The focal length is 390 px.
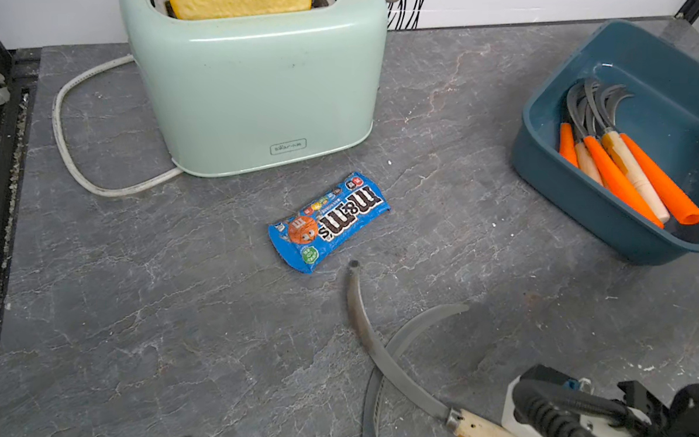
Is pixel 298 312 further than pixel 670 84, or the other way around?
pixel 670 84

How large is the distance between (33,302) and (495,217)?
17.95 inches

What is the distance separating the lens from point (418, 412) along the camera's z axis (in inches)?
13.23

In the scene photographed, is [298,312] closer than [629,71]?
Yes

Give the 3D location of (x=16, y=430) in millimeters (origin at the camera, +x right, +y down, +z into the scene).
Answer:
(-245, 147, 312)

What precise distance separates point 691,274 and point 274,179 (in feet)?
1.66

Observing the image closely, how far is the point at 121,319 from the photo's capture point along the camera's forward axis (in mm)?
358

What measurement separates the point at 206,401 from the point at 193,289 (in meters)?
0.10

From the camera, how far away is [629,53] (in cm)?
58.8

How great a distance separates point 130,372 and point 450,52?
0.56 meters

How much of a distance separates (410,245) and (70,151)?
1.216 ft

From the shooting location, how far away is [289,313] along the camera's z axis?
1.219ft

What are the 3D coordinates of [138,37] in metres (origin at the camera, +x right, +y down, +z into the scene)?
(-0.157, -0.127, 0.314)

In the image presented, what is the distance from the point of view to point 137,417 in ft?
1.05

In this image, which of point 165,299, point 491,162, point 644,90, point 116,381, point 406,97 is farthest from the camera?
point 644,90

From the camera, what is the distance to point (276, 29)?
0.32 metres

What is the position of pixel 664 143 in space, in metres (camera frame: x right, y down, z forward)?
(0.468, -0.105, 0.542)

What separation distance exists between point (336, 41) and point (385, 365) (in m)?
0.27

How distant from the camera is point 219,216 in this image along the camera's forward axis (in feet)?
1.37

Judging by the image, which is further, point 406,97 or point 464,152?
point 406,97

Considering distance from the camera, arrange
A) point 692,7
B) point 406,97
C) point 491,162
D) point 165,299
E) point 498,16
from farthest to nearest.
point 692,7 → point 498,16 → point 406,97 → point 491,162 → point 165,299

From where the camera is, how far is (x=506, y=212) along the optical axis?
1.498 ft

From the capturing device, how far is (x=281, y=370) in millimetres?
346
